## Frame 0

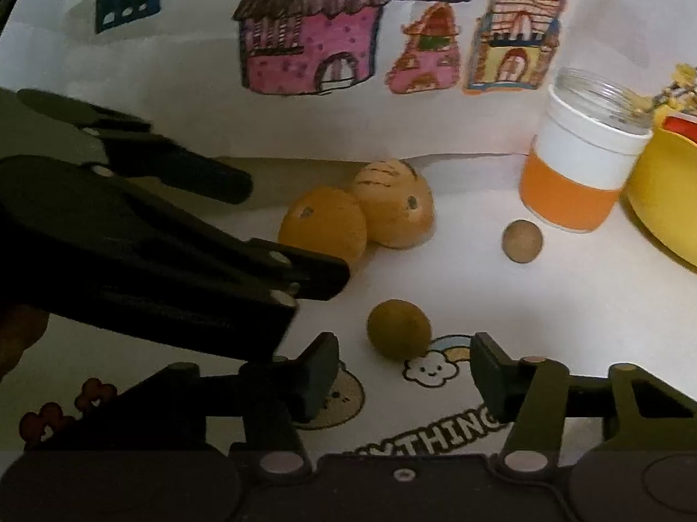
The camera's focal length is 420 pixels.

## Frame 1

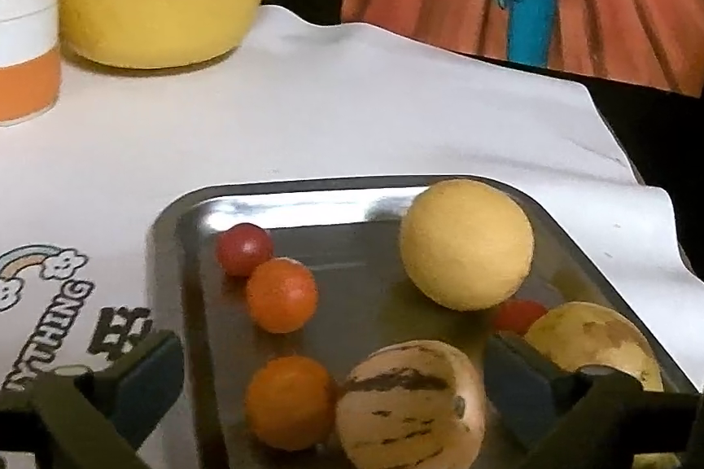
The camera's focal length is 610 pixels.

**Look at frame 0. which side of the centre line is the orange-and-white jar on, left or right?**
Right.

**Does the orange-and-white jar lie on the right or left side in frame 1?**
Left.

